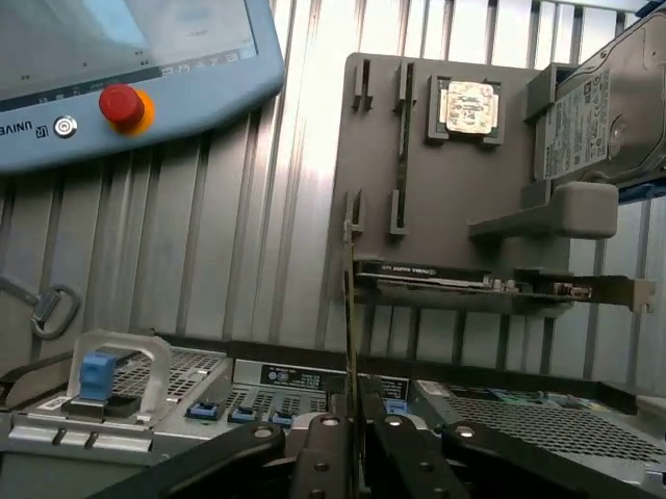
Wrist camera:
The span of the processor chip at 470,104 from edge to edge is 0.044 metres.
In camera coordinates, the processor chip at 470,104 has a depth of 0.342 metres.
